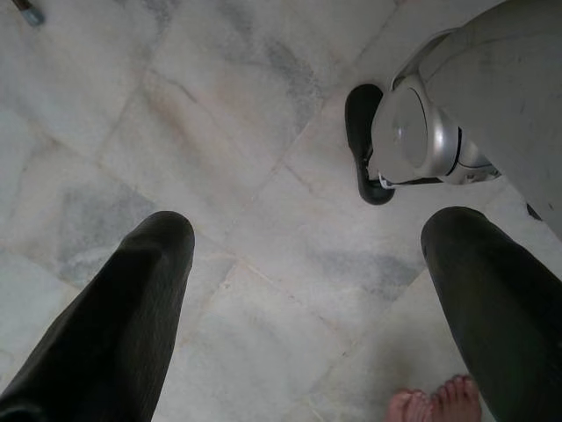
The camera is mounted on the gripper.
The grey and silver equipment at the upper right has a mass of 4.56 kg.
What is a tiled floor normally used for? Walking and standing on
What's the z-distance of the tiled floor seen at column 220, row 133 from the camera? Answer in centimetres. Just the number. 59.6
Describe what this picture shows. Two dark gripper fingers are open above a pale marble-like tiled floor, with a grey and silver piece of equipment at the upper right and someone's bare toes at the bottom.
Find the depth of the spot at column 304, row 234. Answer in centimetres. Just the number. 62.2
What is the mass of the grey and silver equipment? The grey and silver equipment has a mass of 4.56 kg.
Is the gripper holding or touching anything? No, the gripper's two dark fingers are open with nothing between them.
